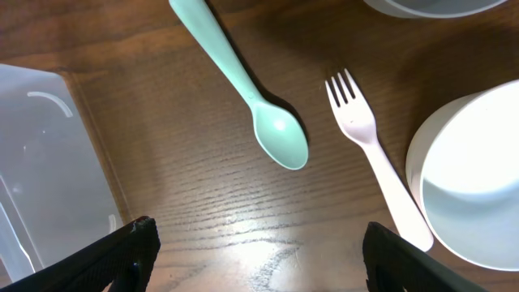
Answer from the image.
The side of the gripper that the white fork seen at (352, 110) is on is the right.
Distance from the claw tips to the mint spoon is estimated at 113 mm.
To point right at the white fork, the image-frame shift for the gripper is up.
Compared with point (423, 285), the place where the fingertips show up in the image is higher.
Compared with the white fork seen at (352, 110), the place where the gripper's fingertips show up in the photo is lower.
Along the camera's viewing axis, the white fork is 195 mm out.
